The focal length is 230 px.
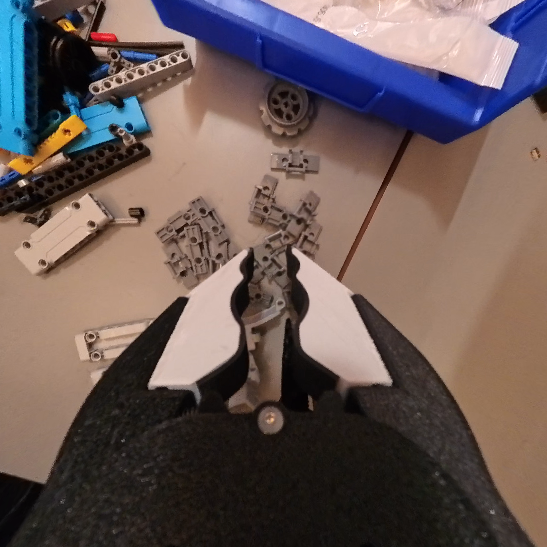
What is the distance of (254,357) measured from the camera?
19.9 cm

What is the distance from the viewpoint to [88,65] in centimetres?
15.6

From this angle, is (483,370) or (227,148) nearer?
(227,148)

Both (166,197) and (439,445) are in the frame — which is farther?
(166,197)

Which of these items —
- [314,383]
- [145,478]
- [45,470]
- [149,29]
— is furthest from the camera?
[45,470]

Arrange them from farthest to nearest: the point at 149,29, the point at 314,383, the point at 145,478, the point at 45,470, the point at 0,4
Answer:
the point at 45,470
the point at 149,29
the point at 0,4
the point at 314,383
the point at 145,478

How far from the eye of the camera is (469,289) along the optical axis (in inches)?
8.17

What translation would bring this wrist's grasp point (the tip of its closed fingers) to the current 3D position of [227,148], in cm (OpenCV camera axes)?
(-3.5, -8.1, 2.6)

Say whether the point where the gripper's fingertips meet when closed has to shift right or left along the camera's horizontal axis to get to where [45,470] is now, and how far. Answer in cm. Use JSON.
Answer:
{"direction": "left", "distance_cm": 19.4}

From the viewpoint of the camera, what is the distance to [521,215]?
20.3 centimetres

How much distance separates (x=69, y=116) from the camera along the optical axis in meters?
0.16

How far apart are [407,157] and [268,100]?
0.12m

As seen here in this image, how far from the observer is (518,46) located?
0.13 metres

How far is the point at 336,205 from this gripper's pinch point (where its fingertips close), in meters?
0.08

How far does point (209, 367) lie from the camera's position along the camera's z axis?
0.07 m

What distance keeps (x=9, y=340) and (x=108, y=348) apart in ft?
0.25

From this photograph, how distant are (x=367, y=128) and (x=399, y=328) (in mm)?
172

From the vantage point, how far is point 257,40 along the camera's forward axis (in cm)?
12.7

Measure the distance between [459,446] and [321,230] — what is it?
0.521 feet

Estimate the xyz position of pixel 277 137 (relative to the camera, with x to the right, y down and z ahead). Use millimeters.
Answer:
(3, -107, 179)

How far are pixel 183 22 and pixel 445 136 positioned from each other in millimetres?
178

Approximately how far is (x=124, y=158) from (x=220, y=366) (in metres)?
0.17

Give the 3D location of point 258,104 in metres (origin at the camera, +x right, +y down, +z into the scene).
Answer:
(-0.012, -0.129, 0.176)

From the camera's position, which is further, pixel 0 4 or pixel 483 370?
pixel 483 370

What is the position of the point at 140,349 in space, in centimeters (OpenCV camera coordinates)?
(-4.2, 2.4, 7.2)

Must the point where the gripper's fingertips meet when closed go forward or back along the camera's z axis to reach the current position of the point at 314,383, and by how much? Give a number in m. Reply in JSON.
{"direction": "back", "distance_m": 0.082}

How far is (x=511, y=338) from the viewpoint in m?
0.22
